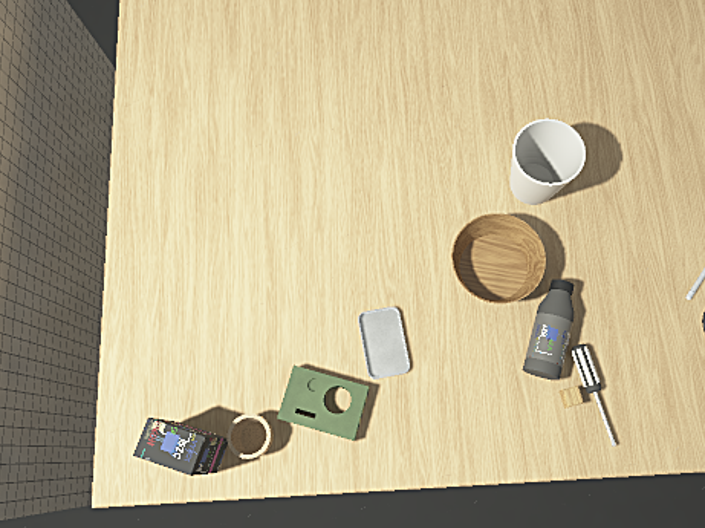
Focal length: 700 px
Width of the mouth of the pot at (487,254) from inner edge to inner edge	118 millimeters
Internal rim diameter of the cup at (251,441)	44 millimeters
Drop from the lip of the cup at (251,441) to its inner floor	42 millimeters
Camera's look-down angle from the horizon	75°
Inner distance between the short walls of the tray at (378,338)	86 millimeters
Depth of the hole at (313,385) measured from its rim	4 millimeters
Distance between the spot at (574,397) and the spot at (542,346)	76 millimeters
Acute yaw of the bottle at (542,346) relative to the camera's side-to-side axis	72°
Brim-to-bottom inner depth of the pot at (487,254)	48 millimeters
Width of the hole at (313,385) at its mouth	16 millimeters
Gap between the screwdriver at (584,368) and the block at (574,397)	9 millimeters
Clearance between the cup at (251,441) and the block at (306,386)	11 millimeters
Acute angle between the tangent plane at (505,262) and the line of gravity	90°
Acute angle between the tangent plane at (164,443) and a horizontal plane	0°
